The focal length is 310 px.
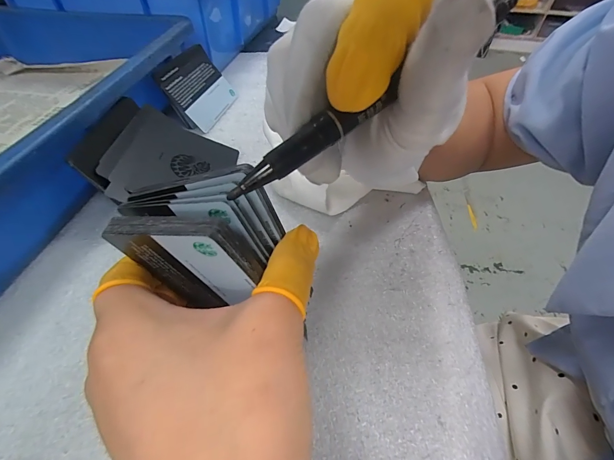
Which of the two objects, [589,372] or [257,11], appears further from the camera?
[257,11]

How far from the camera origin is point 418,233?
0.739 feet

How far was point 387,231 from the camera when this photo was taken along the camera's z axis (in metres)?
0.223

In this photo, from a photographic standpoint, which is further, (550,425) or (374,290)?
(550,425)

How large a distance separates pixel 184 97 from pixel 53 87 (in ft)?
0.536

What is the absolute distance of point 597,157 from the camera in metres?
0.218

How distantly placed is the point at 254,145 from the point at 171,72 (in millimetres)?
101

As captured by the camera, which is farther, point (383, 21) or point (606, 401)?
point (606, 401)

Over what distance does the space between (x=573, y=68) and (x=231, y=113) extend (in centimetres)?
28.5

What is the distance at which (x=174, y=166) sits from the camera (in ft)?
0.773

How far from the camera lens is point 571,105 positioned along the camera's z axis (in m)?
0.217

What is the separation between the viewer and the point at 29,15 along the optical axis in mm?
333

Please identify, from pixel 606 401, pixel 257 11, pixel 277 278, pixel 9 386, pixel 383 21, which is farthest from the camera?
pixel 257 11

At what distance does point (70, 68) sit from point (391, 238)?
0.409 meters

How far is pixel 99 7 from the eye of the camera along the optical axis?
0.322 meters

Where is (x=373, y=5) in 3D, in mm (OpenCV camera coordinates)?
(18, -63, 87)

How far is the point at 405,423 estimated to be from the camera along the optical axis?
14.4cm

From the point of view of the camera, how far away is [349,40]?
0.091m

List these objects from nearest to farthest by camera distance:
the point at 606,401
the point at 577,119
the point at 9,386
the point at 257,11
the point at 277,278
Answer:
the point at 277,278
the point at 9,386
the point at 606,401
the point at 577,119
the point at 257,11

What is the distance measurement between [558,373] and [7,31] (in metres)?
0.640

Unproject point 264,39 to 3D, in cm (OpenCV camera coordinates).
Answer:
(-6.8, -30.2, 49.3)

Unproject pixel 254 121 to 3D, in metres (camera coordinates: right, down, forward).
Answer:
(-0.054, -0.110, 0.319)
